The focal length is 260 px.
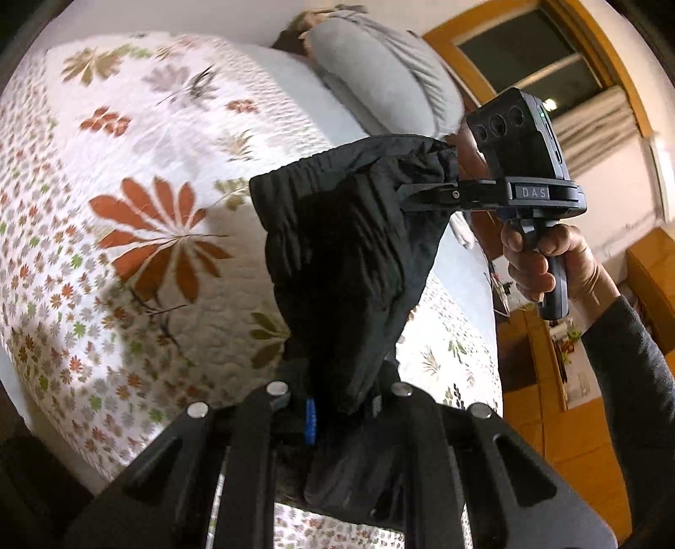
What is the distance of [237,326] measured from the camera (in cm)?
26.9

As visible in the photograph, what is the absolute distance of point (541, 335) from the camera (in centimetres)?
177.6

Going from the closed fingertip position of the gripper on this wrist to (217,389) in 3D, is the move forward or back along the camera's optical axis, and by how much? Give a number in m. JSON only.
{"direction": "forward", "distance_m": 0.089}

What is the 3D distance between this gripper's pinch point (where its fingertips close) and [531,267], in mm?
171

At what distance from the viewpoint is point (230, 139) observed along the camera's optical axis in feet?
1.26

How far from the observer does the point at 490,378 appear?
796 mm

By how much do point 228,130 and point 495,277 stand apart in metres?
2.04

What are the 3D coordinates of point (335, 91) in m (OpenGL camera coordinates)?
(-0.019, 0.790, -0.895)

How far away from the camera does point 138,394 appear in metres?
0.16

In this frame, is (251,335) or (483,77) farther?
(483,77)

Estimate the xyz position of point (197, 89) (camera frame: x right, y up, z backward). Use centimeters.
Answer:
(-28.4, 37.6, -35.5)

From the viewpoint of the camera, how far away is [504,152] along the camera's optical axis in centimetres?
16.5

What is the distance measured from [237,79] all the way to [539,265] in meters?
0.71

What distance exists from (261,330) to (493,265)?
2.10m

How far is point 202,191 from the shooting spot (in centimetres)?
30.3

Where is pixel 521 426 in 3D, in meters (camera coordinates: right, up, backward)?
(1.323, -1.076, -1.315)

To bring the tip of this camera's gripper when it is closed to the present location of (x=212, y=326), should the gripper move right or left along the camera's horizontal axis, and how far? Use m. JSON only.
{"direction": "left", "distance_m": 0.134}

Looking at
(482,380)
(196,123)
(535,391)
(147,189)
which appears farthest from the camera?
(535,391)

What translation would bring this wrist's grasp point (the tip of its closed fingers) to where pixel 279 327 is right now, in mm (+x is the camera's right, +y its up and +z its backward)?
(-74, -25, -179)

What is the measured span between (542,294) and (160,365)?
35.4 cm

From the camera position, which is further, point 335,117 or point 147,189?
point 335,117

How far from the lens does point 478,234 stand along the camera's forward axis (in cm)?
176.6

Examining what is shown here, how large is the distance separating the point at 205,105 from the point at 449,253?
3.264 ft

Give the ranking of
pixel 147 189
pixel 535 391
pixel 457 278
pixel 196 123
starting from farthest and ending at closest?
pixel 535 391 > pixel 457 278 > pixel 196 123 > pixel 147 189

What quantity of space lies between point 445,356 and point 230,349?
550mm

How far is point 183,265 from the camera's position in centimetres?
24.7
